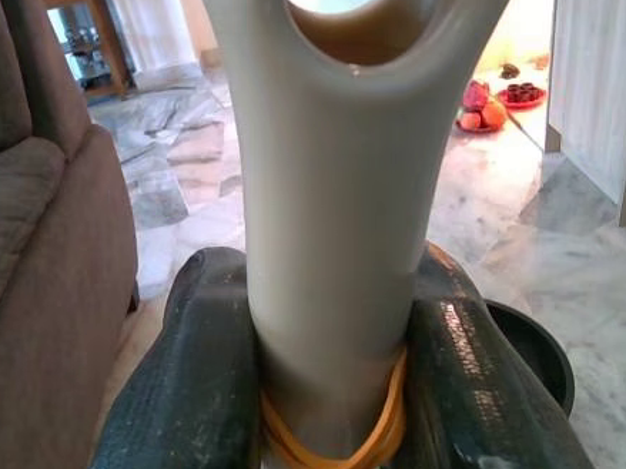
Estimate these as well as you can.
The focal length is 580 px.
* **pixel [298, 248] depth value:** 6 cm
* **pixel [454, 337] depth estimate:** 7 cm
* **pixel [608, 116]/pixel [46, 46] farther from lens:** Pixel [608, 116]
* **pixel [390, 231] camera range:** 6 cm
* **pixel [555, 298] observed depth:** 118 cm
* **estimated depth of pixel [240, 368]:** 6 cm
